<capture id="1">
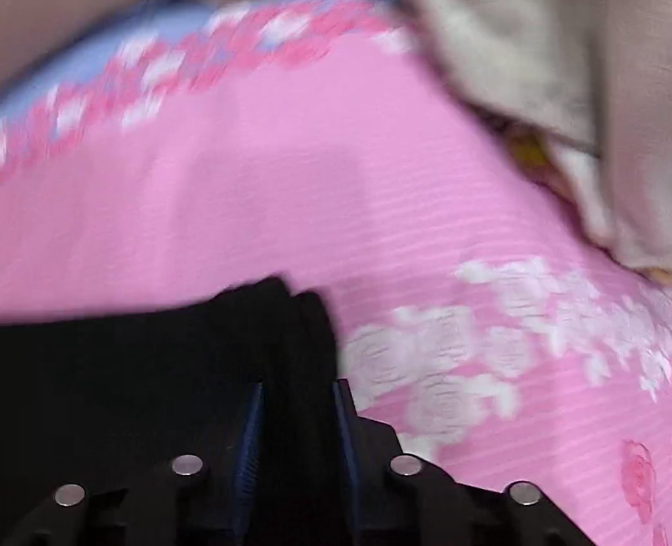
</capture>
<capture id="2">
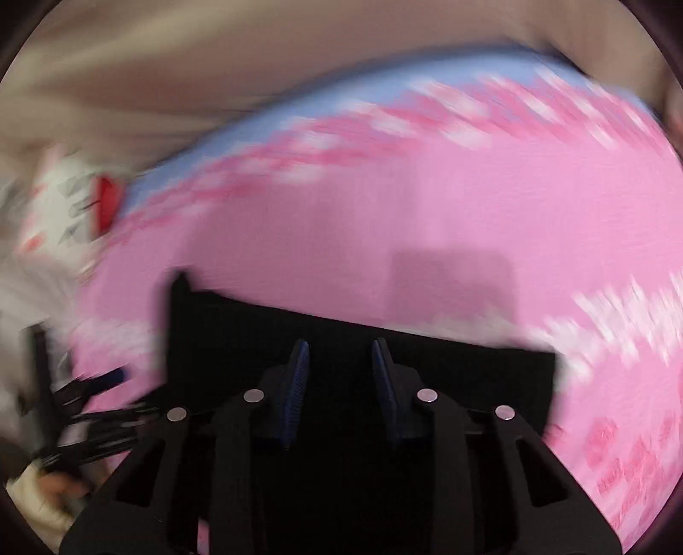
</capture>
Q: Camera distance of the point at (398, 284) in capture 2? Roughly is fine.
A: about 8 inches
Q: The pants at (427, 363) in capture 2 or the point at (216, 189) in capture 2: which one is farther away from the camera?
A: the point at (216, 189) in capture 2
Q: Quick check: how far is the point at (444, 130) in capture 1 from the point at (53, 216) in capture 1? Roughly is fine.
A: about 10 inches
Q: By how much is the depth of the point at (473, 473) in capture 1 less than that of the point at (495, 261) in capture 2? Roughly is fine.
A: 2 inches
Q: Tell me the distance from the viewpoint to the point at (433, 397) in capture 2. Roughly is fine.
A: about 3 inches
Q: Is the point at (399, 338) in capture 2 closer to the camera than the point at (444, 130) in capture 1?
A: yes
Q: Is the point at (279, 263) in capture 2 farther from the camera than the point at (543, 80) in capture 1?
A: yes
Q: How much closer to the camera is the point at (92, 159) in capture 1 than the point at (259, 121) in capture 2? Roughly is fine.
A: 7 inches
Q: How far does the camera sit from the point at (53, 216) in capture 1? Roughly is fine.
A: about 8 inches
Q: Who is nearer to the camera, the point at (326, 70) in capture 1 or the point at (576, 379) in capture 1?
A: the point at (576, 379) in capture 1
